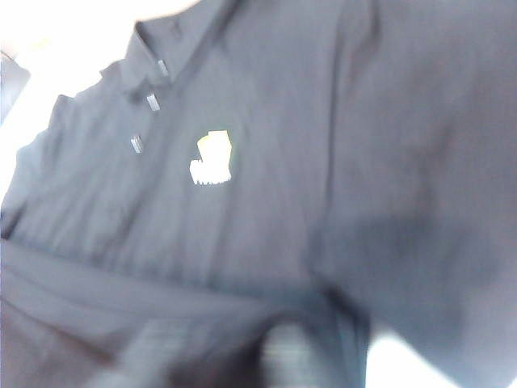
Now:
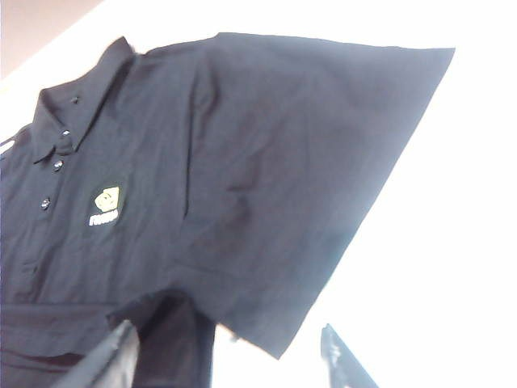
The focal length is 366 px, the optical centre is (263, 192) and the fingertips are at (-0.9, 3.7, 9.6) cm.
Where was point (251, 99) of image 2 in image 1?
[431, 42]
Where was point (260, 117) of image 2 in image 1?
[446, 66]
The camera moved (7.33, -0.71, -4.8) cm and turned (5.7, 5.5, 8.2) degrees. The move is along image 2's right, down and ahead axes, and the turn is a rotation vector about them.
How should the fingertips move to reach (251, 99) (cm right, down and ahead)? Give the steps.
In image 1: (431, 42)
Lens distortion: small
Without the rotation = (431, 42) rotated by (-5.7, -5.5, -8.2) degrees = (366, 69)
Shift in x = 366 - 251 = 115 px
Pixels from centre = 366 - 263 = 103 px
Depth = (focal length · move right - pixels from centre · move ahead) / shift = (366 · 7.33 - 103 · (-4.8)) / 115 = (2682.78 - (-494.4)) / 115 = 3177.18 / 115 = 27.6 cm
Right of the camera = (x - centre x) · depth / focal length = (251 - 263) · 27.6 / 366 = -0.9 cm
Down from the camera = (y - centre y) · depth / focal length = (99 - 192) · 27.6 / 366 = -7.0 cm
From the fingertips = (right, down, depth) - fingertips = (-0.9, -7.0, 27.6) - (-0.9, 3.7, 9.6) = (0.0, -10.7, 18.0) cm
Between the fingers? no
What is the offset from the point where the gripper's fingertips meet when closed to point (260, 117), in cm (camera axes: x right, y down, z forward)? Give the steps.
In image 1: (446, 66)
Lens distortion: small
Without the rotation = (446, 66) rotated by (-5.7, -5.5, -8.2) degrees = (384, 89)
Shift in x = 384 - 260 = 124 px
Pixels from centre = 384 - 263 = 121 px
Depth = (focal length · move right - pixels from centre · move ahead) / shift = (366 · 7.33 - 121 · (-4.8)) / 124 = (2682.78 - (-580.8)) / 124 = 3263.58 / 124 = 26.3 cm
Right of the camera = (x - centre x) · depth / focal length = (260 - 263) · 26.3 / 366 = -0.2 cm
Down from the camera = (y - centre y) · depth / focal length = (117 - 192) · 26.3 / 366 = -5.4 cm
From the fingertips = (right, down, depth) - fingertips = (-0.2, -5.4, 26.3) - (-0.9, 3.7, 9.6) = (0.7, -9.1, 16.7) cm
Between the fingers? no
